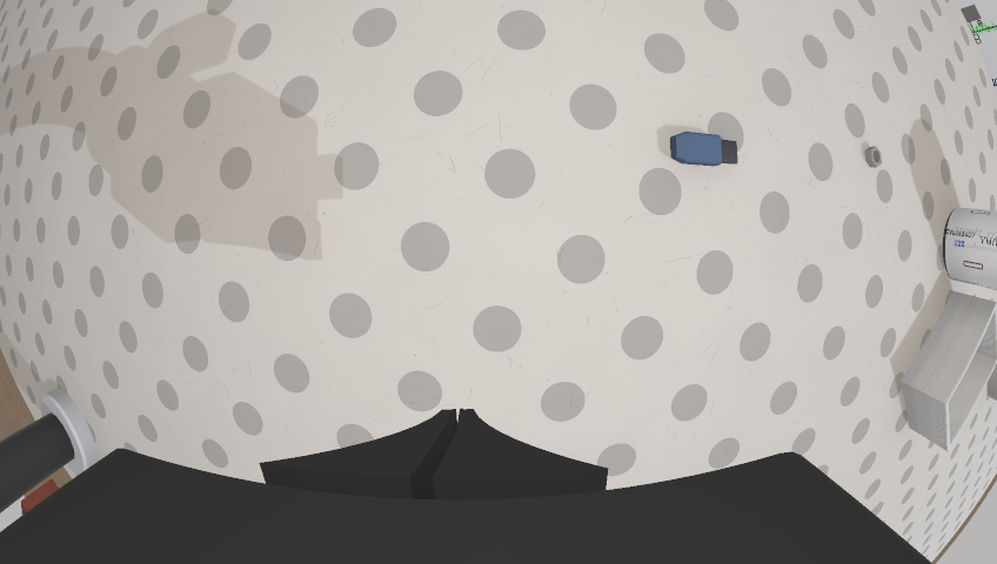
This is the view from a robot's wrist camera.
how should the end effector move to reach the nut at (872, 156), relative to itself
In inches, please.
10.3 to the right, 4.5 up and 3.2 forward

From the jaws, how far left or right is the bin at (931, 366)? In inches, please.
14.7 to the right

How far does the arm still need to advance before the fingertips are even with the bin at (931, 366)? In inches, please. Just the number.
2.7

